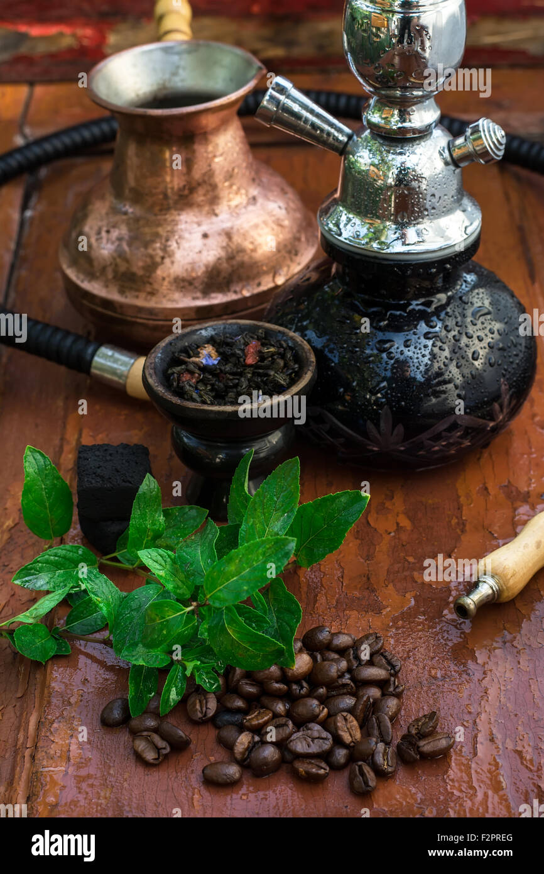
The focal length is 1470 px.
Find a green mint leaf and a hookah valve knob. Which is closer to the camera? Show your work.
Green mint leaf: at (246, 569), depth ≈ 46.7 cm
Hookah valve knob: at (478, 143), depth ≈ 53.5 cm
Comparison: 46.7 < 53.5
Closer: green mint leaf
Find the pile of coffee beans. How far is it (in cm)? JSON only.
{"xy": [318, 715], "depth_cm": 49.3}
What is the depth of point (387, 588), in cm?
54.2
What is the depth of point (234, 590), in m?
0.468
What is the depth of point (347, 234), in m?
0.551
